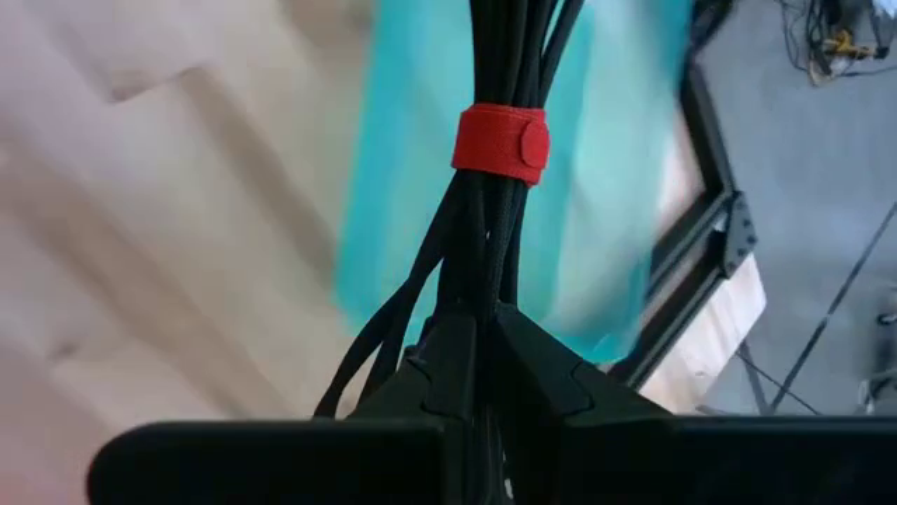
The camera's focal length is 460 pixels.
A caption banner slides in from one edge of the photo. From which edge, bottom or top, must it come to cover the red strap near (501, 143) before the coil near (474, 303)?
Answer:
Top.
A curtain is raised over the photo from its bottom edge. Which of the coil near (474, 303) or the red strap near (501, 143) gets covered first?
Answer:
The coil.
